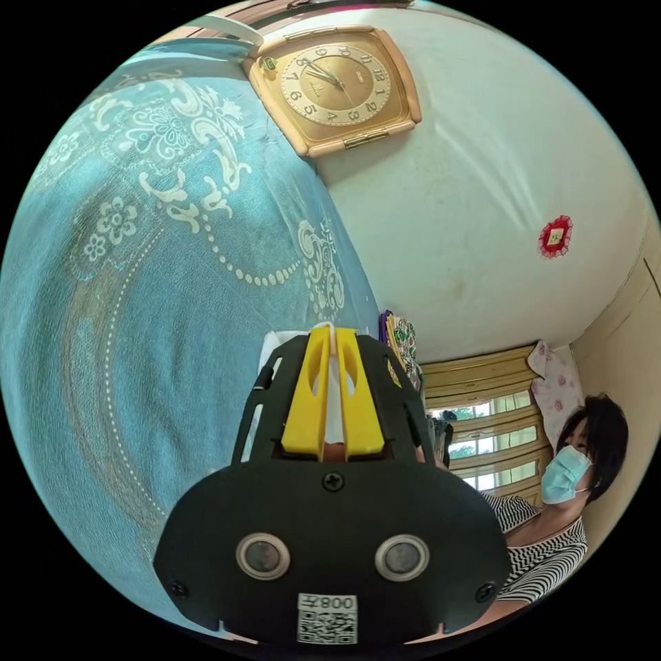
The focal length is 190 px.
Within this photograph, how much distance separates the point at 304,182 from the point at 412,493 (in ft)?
1.622

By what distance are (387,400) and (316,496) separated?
0.047 metres

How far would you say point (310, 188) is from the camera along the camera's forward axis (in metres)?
0.368

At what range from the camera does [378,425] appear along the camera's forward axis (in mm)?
68

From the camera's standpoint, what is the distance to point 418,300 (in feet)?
3.119

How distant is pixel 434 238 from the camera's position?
2.037ft

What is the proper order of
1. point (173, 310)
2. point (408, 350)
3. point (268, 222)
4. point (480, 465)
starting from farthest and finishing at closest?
point (480, 465) > point (408, 350) > point (268, 222) > point (173, 310)

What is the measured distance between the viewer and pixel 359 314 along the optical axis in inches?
23.57

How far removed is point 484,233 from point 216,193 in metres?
0.856

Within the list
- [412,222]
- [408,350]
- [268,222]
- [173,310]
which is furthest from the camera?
[408,350]

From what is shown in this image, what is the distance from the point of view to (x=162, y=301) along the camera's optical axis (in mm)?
101

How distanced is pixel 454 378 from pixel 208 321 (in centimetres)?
191.5

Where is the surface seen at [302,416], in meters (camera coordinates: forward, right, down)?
(0.071, -0.012, 0.031)

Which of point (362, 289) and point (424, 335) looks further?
point (424, 335)

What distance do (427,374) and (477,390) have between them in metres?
0.505

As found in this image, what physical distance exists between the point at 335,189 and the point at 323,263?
315mm

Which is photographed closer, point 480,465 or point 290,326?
point 290,326

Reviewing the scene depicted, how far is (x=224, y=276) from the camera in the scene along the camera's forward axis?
0.158 m

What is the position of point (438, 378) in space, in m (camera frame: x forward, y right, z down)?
(1.616, 0.986, 0.400)

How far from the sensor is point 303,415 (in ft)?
0.233

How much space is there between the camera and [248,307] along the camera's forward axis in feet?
0.604

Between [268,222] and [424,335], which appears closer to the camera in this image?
[268,222]

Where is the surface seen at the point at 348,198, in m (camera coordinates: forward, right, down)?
(0.521, 0.050, -0.431)
